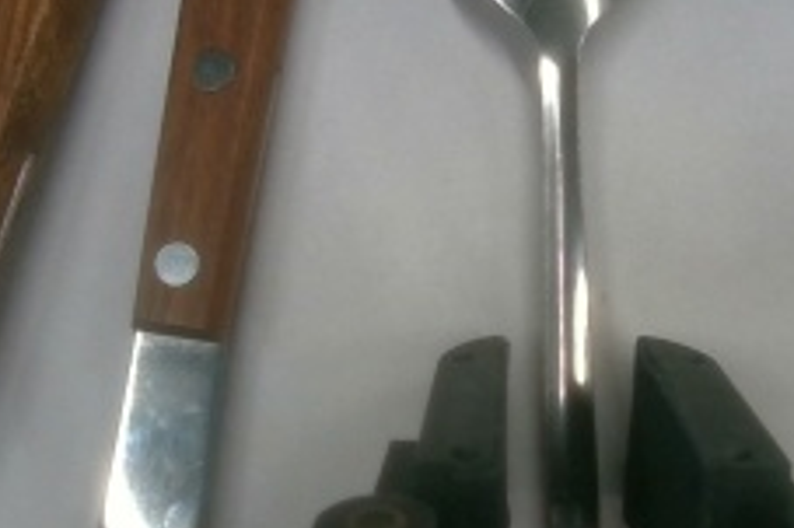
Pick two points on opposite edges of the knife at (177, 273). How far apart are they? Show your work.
Actual size ≈ 1.3 cm
Opposite edges: (141, 268), (238, 284)
Apparent size = √((238 - 141)² + (284 - 268)²) = 98 px
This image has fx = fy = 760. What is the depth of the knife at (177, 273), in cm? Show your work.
Depth = focal length · actual size / apparent size = 760 · 1.3 / 98 = 10.1 cm
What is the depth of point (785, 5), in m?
0.113
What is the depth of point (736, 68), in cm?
11.3
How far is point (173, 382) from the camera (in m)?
0.106
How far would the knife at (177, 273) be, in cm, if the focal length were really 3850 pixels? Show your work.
Depth = focal length · actual size / apparent size = 3850 · 1.3 / 98 = 51.1 cm
